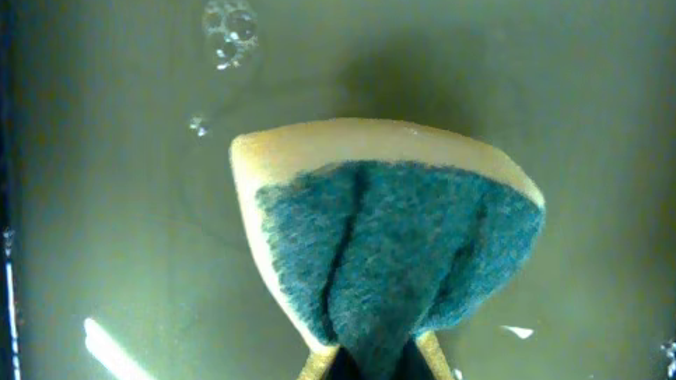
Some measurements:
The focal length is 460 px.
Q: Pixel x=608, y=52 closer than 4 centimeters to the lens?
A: No.
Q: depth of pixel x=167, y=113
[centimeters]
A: Around 11.6 centimeters.
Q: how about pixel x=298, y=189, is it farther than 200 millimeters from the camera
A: No.
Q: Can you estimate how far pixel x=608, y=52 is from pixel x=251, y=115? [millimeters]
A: Around 83 millimeters.
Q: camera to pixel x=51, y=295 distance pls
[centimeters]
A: Around 13.3 centimeters.
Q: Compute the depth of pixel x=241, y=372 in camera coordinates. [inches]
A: Around 5.1 inches.
